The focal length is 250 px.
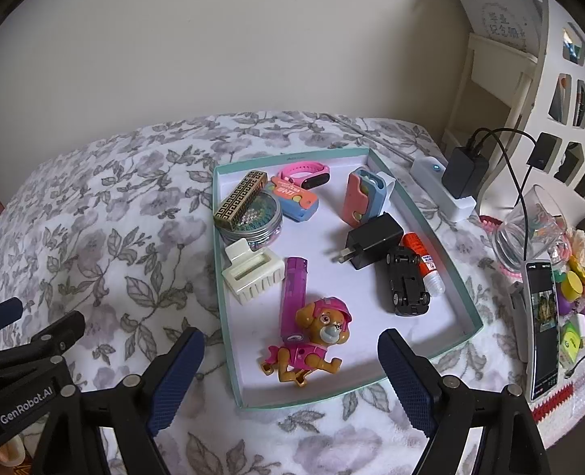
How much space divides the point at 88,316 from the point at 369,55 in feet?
2.151

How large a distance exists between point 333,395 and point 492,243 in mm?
315

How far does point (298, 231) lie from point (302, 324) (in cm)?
12.0

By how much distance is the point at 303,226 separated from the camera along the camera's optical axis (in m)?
0.284

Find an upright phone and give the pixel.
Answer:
(543,328)

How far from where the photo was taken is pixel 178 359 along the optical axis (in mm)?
78

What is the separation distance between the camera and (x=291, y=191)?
0.954 feet

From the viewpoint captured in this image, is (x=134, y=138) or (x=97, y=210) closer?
(x=97, y=210)

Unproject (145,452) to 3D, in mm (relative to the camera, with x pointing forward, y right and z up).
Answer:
(35, -36, -52)

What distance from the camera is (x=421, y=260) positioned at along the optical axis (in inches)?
9.09

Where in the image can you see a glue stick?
(424, 263)

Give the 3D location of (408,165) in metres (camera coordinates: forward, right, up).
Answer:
(0.377, 0.195, 0.126)

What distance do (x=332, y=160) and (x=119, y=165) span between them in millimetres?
412

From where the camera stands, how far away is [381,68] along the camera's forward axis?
426mm

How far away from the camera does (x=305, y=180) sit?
0.309m

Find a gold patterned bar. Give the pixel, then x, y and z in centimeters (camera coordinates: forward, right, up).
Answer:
(240, 201), at (24.1, -5.1, 3.6)

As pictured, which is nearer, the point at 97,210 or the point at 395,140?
the point at 97,210

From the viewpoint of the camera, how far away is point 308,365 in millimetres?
166

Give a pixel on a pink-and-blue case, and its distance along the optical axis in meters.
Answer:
(365,195), 0.243 meters

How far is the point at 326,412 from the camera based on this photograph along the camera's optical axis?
164mm

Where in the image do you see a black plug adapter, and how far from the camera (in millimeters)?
(374,240), 222 millimeters

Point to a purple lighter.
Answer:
(293, 300)

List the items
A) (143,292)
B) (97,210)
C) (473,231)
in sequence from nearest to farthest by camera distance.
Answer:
(143,292)
(473,231)
(97,210)
